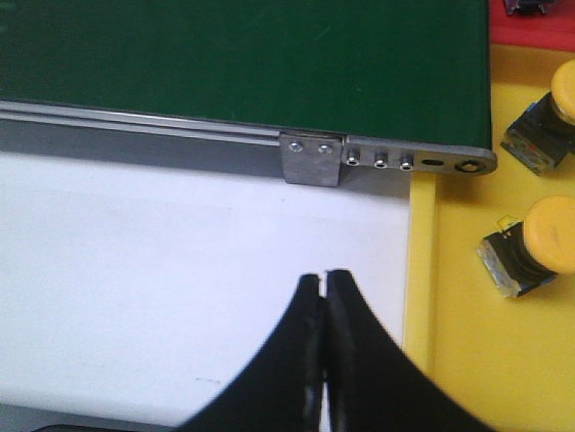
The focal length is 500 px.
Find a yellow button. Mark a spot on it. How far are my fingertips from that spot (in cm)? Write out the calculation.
Where the fingertips would meet: pixel (337, 312), depth ~ 11.7 cm
Yellow button: pixel (565, 238), depth ~ 23.6 cm
Forward = object depth - fingertip depth = 23.6 - 11.7 = 11.9 cm
Right of the fingertips ~ 10.9 cm
Down from the fingertips ~ -0.2 cm
Straight-line distance = sqrt(forward**2 + right**2 + down**2) = sqrt(11.9**2 + 10.9**2 + (-0.2)**2) = 16.1 cm
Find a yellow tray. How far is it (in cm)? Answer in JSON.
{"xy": [558, 357], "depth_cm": 28.7}
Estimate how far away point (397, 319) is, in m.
0.294
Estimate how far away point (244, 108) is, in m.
0.262
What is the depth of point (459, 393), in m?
0.279
